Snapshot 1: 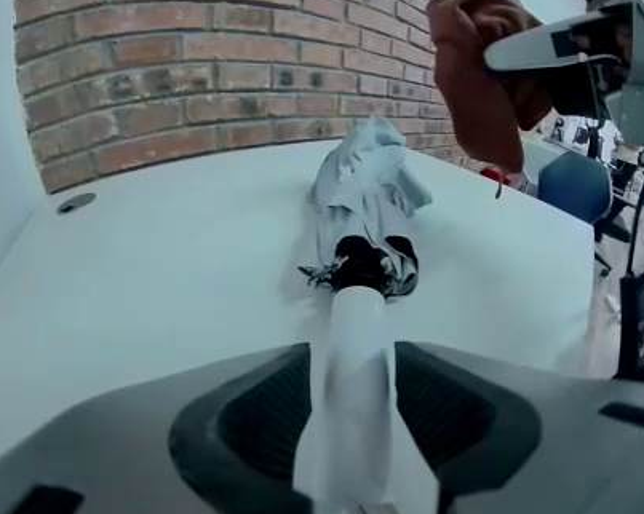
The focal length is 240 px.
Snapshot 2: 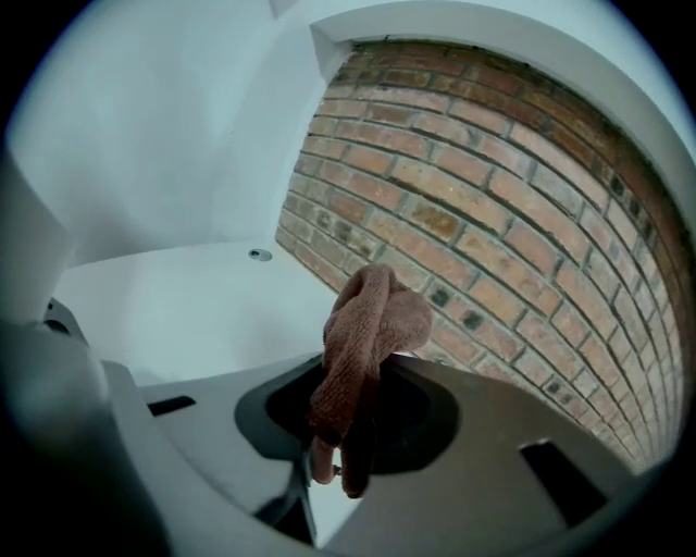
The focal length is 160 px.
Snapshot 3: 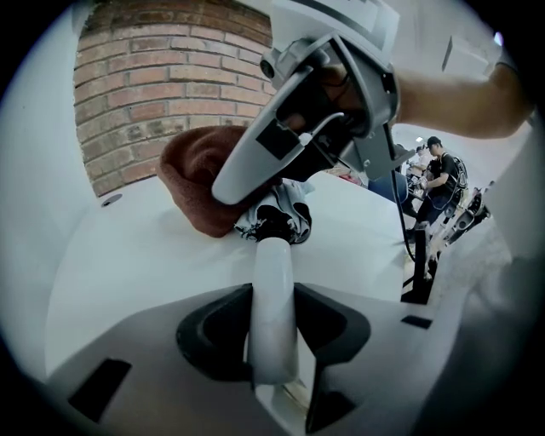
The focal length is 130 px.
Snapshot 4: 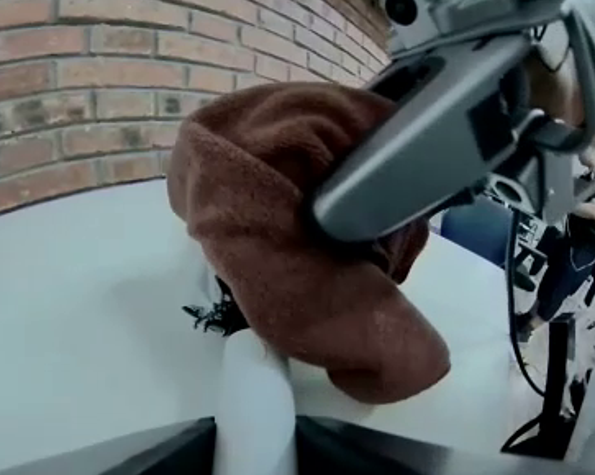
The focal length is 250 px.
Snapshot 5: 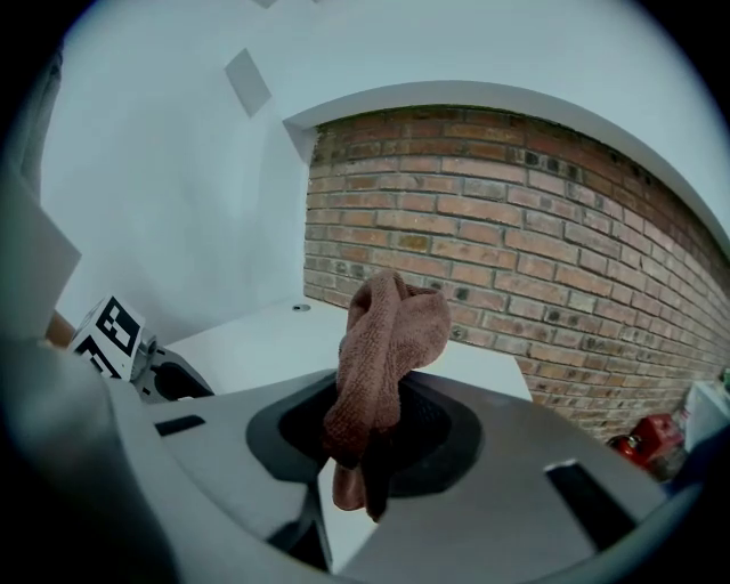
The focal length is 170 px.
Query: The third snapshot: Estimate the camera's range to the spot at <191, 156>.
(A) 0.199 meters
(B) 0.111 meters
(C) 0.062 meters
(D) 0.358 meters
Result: B
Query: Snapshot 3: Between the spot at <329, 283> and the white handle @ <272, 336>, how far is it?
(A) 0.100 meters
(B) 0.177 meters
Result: A
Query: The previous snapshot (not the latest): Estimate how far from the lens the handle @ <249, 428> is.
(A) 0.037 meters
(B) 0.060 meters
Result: B
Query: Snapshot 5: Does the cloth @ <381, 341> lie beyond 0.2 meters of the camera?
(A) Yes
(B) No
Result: B
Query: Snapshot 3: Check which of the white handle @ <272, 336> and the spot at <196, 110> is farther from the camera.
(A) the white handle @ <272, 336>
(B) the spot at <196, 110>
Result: B
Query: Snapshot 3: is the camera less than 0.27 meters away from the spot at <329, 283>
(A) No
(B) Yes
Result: B
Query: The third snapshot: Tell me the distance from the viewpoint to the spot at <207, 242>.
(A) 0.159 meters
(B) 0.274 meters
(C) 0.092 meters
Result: A
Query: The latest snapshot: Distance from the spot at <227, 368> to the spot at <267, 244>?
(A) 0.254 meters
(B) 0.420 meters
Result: B
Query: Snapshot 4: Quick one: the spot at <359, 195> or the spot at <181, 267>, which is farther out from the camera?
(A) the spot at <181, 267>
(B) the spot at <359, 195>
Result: A
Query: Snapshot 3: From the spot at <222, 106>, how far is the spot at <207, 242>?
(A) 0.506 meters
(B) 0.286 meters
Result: A
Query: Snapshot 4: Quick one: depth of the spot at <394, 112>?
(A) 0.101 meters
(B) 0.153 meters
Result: A
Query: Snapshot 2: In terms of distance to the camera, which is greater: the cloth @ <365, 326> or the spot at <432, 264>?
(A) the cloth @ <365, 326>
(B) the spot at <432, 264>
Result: B
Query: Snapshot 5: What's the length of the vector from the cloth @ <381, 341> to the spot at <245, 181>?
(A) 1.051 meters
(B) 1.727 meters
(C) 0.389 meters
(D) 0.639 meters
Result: D
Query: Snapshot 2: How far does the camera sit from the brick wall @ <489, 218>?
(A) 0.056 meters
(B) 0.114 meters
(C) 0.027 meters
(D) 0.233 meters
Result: D
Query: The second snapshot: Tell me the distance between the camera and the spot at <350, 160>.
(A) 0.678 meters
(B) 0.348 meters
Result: B
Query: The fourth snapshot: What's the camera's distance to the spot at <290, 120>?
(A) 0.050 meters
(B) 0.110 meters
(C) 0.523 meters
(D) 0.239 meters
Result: B
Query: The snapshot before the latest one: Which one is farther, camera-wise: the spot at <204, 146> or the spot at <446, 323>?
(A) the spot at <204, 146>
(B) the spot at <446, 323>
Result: B
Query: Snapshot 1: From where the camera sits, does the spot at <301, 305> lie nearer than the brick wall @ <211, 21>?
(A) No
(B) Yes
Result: B
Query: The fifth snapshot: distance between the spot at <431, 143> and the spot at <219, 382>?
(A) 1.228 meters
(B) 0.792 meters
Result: B
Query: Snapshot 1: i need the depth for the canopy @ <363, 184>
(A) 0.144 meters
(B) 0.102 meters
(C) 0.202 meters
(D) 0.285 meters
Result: C
